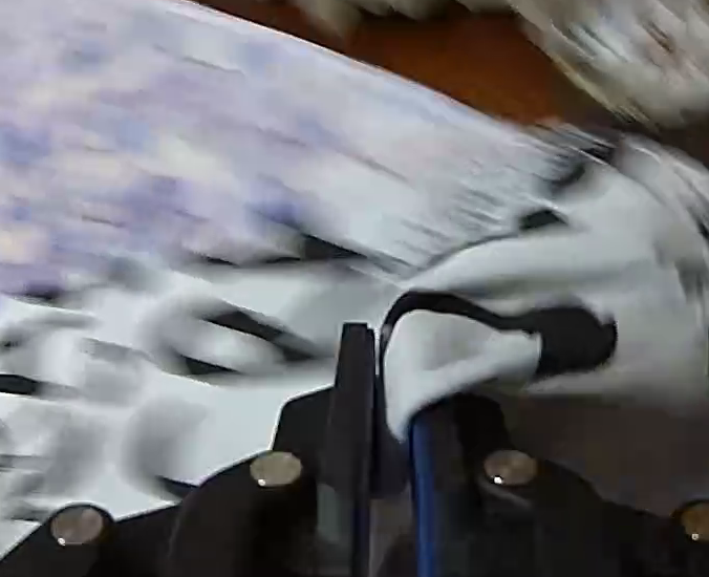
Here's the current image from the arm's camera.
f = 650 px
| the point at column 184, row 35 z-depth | 40.3 cm |
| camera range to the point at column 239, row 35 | 37.7 cm |
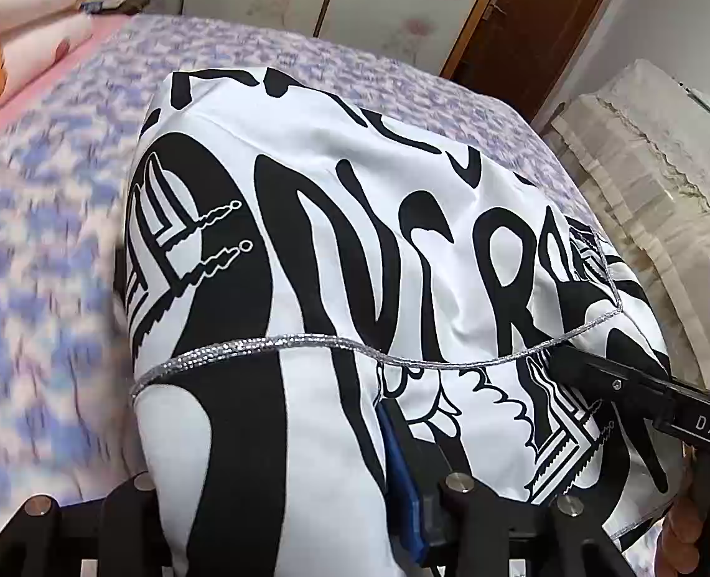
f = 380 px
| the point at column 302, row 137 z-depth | 16.3 cm |
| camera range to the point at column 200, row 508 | 6.2 cm |
